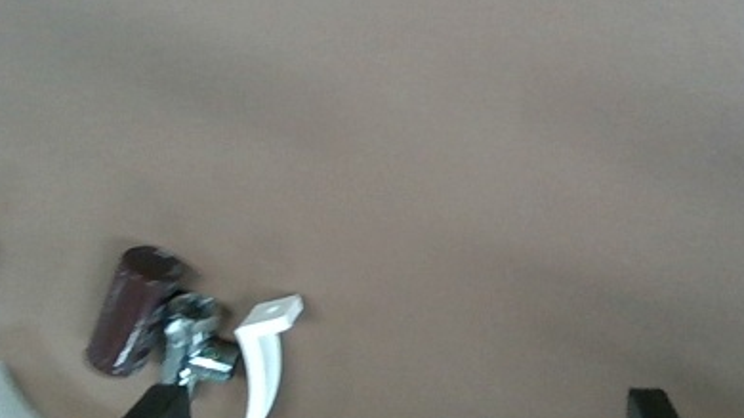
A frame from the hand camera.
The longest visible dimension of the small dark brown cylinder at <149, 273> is 6 centimeters.
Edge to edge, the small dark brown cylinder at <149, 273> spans 3 centimeters.
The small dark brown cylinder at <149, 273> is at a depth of 36 centimeters.
